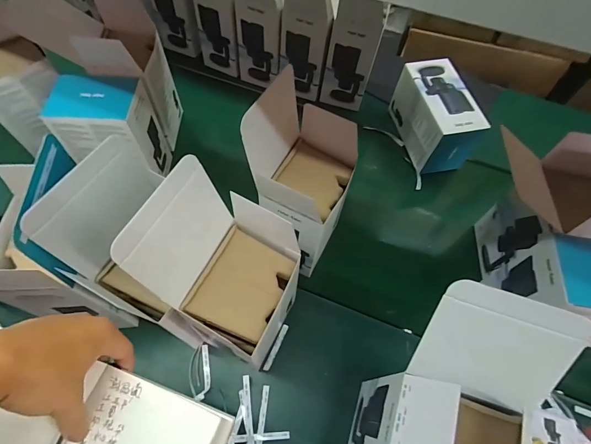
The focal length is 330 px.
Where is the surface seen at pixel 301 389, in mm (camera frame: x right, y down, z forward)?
(10, 295, 587)

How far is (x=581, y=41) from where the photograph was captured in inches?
34.82

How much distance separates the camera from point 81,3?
3.476 ft

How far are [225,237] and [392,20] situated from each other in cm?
121.8

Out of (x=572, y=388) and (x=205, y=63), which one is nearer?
(x=572, y=388)

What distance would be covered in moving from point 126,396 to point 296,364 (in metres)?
0.357

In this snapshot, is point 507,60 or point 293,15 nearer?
point 293,15

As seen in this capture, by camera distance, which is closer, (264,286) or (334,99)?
(264,286)

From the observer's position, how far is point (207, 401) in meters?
0.577

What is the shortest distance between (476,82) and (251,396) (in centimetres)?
113.5

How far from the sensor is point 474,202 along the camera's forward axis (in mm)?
1346

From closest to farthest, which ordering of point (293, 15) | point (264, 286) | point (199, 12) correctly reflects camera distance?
point (264, 286) → point (293, 15) → point (199, 12)

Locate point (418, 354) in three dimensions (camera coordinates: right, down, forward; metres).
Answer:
(0.141, 0.151, 0.381)

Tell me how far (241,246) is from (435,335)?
27.4cm

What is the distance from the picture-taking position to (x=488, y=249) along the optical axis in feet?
2.330

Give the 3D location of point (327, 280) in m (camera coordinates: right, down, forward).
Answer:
(0.090, 0.165, 0.945)

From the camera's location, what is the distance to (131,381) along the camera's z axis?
30.6cm

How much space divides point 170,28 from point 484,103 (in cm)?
97.9

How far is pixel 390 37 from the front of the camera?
4.413 feet

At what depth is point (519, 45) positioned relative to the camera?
0.972 meters

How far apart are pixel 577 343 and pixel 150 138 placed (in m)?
0.747

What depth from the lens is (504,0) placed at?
0.970m

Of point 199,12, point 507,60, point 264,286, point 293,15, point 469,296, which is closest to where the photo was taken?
point 469,296
